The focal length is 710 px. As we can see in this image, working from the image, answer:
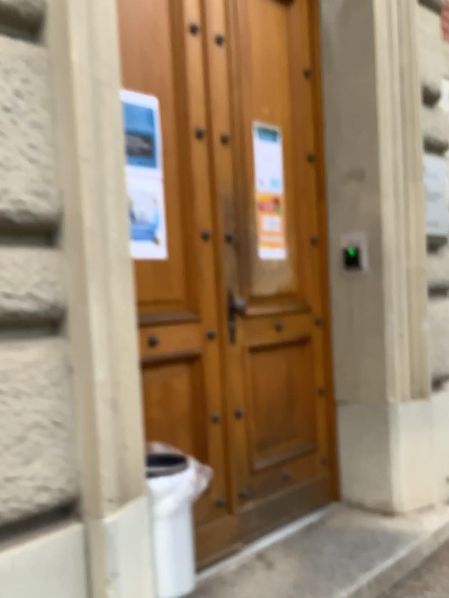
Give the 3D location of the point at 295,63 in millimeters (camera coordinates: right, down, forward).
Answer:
(348, -1157, 3598)

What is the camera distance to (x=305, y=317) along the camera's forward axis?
3573 mm

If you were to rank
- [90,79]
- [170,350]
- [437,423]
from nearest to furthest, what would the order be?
[90,79], [170,350], [437,423]

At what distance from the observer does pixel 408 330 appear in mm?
3523

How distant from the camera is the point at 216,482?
298cm

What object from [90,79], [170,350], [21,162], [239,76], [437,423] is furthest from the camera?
[437,423]

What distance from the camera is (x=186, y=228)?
2869 mm

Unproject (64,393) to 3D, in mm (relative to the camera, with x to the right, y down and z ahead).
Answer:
(-425, 251, 1871)

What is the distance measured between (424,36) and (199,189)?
1.86 metres

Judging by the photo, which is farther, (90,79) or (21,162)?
(90,79)

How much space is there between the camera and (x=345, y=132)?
3556 millimetres

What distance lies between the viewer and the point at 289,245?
3.50 m

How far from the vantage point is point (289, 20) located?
3.58m

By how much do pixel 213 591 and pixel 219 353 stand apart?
943 mm

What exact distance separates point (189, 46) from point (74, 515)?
76.0 inches

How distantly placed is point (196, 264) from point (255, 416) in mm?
770

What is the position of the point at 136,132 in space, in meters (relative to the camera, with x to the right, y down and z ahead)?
(-0.33, -0.62, 2.69)

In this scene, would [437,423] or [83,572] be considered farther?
[437,423]

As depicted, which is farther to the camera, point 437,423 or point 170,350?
point 437,423

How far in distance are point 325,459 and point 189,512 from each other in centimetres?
105

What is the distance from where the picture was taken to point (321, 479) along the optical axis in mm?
3573

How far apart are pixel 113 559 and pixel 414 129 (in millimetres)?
2604

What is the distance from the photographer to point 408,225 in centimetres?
355
